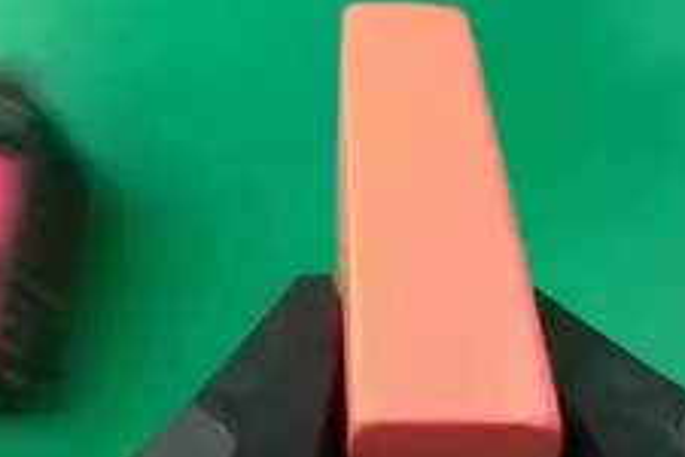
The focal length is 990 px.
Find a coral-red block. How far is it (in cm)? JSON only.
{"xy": [424, 214], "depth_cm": 9.4}
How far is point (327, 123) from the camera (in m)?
0.31
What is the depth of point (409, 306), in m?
0.08
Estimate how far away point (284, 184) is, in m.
0.31
